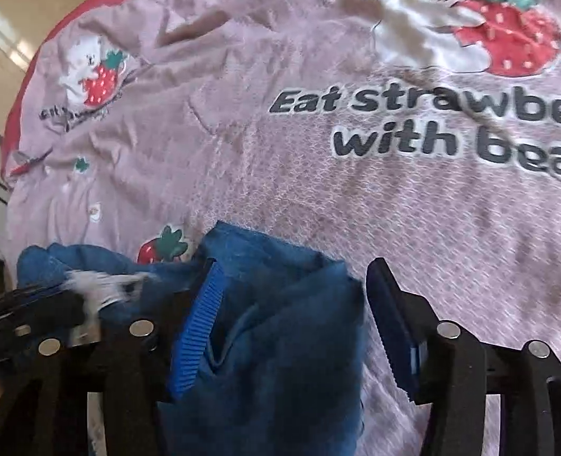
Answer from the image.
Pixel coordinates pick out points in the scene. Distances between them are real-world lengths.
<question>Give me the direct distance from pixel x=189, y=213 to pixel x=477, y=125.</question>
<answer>Approx. 189 millimeters</answer>
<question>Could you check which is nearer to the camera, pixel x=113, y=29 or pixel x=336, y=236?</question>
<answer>Pixel x=336, y=236</answer>
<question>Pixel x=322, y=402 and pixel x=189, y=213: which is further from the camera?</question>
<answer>Pixel x=189, y=213</answer>
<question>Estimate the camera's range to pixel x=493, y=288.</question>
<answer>Approx. 108 millimeters</answer>
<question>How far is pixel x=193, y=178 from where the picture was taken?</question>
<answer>Approx. 237 millimeters</answer>
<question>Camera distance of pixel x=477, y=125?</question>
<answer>Approx. 137 millimeters</answer>
